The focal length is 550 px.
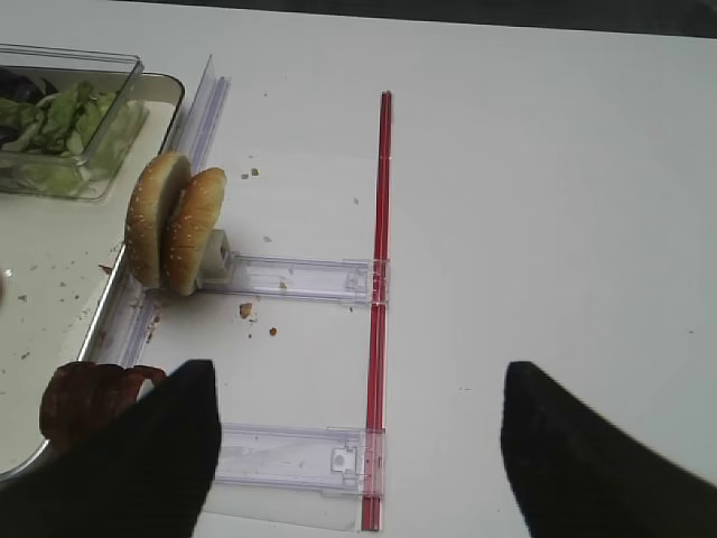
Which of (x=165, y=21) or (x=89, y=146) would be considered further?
(x=165, y=21)

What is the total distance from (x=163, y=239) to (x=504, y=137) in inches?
12.74

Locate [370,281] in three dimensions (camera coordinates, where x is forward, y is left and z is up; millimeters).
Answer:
(403, -6, -22)

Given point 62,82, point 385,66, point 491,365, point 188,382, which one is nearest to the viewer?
point 188,382

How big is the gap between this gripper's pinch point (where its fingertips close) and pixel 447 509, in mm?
231

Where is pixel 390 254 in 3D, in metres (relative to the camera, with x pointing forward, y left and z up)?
(0.421, -0.022, -0.002)

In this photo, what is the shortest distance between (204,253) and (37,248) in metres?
0.143

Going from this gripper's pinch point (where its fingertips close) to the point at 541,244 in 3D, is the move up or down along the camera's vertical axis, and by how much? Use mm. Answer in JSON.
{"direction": "up", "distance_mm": 39}

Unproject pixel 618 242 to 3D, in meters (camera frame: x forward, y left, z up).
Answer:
(0.441, -0.206, 0.008)

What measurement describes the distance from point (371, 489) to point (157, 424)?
257mm

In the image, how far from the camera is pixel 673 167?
498mm

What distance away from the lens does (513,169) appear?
48.5 centimetres

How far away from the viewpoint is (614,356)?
0.379 m

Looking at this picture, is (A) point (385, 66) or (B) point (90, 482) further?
(A) point (385, 66)

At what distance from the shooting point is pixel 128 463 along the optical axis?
7.9 centimetres

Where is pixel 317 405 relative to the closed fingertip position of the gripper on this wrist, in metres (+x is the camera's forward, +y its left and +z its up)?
(0.228, 0.028, -0.064)

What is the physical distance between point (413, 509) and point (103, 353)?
21.6cm

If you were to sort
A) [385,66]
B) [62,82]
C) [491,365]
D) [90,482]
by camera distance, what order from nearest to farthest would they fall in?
1. [90,482]
2. [491,365]
3. [62,82]
4. [385,66]

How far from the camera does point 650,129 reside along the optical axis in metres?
0.528

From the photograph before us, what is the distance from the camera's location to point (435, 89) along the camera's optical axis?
54.9 centimetres

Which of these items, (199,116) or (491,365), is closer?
(491,365)

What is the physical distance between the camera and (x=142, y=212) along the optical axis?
12.73 inches

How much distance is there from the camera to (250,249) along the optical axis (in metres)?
0.417

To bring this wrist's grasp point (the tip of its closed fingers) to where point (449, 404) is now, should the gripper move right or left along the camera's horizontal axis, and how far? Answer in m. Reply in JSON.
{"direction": "right", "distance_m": 0.057}

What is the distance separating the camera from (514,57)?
0.587m

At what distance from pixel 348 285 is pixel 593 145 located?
278 mm

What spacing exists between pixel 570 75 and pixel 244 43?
343 mm
